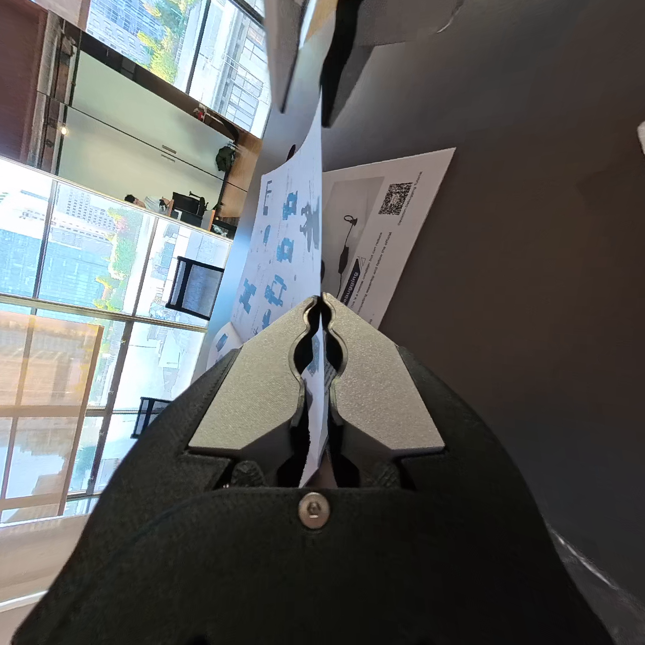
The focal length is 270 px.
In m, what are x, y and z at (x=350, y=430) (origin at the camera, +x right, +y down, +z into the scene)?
(0.007, 0.028, 0.069)

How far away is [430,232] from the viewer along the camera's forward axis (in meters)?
0.15

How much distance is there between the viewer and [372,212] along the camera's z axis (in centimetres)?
18.8

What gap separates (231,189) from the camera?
8.291 feet

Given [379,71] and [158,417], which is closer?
[158,417]

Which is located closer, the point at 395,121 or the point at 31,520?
the point at 395,121

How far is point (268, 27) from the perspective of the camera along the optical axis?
0.12m

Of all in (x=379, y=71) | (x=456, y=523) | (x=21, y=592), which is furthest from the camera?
(x=21, y=592)

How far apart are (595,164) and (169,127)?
9.502 ft

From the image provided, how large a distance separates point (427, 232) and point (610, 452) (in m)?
0.11

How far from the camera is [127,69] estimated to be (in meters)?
1.97

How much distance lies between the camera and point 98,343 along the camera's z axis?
278.4 centimetres

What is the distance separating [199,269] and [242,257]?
198.3 cm

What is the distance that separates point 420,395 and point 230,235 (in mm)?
3143

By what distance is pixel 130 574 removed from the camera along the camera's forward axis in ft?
0.14

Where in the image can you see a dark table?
[523, 314]

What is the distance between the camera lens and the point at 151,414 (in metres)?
2.43

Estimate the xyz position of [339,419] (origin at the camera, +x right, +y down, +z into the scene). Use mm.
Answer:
(4, 26, 71)
